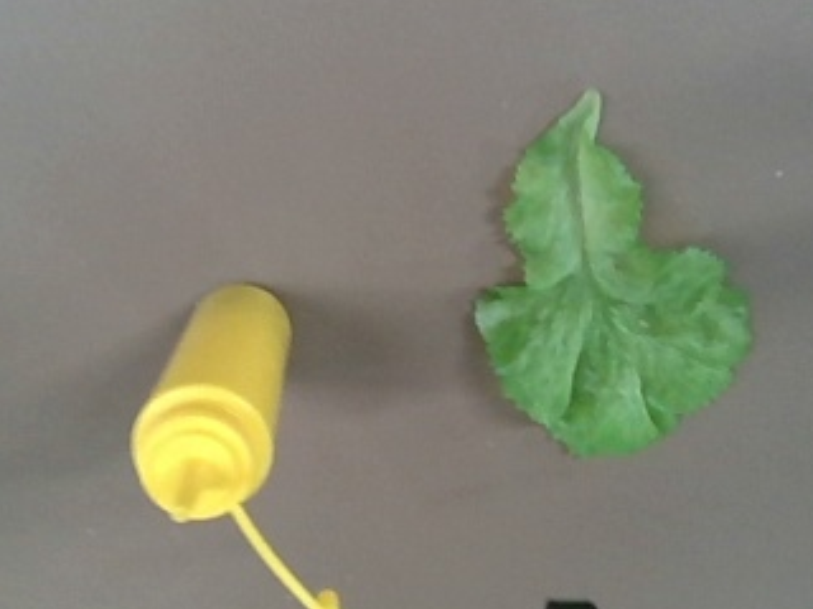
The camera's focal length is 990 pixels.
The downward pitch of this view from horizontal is 72°.
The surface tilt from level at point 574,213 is 18°.
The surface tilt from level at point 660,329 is 4°.
